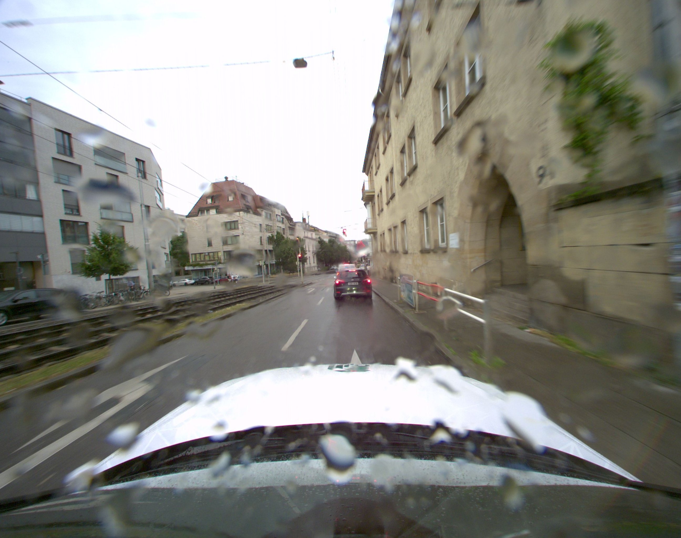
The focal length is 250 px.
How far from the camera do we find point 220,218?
183ft

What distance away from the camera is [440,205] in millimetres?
9863

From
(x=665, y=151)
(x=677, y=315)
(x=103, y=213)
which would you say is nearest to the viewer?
(x=665, y=151)

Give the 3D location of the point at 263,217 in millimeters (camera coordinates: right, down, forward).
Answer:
(-20263, -12174, 62966)

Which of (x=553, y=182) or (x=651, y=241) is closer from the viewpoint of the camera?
(x=651, y=241)

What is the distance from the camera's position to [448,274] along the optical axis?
8.78 meters

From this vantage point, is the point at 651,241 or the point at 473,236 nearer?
the point at 651,241

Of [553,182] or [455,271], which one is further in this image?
[455,271]

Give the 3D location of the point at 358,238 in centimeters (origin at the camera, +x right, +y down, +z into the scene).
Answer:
(173, -374, 3288)

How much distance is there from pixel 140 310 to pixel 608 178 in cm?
1742

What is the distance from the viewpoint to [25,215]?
22.0 m

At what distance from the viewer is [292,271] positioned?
68341 mm

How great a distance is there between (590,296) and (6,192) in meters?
41.6

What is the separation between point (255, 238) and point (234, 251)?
6.64 metres

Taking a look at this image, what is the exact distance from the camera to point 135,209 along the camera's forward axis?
3121 cm

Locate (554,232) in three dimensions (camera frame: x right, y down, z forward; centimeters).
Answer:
(344, -57, 419)

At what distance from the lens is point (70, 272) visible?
968 inches

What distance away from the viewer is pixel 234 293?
20.1m

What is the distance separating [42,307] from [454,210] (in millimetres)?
20582

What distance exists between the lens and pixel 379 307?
9148 mm

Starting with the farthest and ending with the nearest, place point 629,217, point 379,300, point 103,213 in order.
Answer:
point 103,213 → point 379,300 → point 629,217

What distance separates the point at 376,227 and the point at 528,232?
22052mm

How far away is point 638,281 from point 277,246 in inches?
2464
